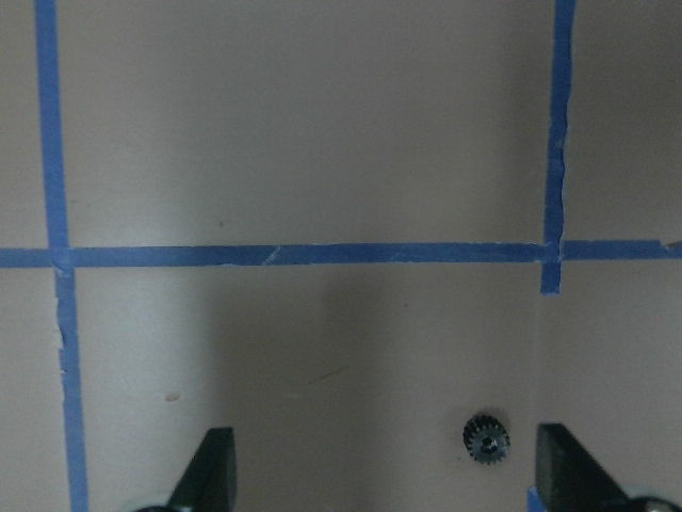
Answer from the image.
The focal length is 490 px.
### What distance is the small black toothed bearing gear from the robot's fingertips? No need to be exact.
Approx. 118 mm

